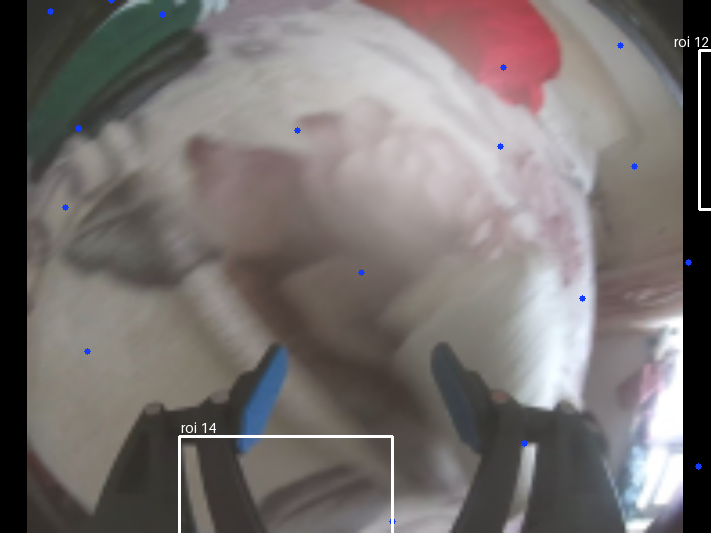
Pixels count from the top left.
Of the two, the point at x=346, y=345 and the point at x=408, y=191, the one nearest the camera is the point at x=346, y=345.
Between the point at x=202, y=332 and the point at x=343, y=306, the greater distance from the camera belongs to the point at x=343, y=306.
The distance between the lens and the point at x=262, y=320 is seven inches.
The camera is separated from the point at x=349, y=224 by nine inches.
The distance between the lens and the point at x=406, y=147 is eleven inches.
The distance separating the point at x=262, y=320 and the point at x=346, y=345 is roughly three inches.
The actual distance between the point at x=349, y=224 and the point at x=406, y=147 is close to six inches.
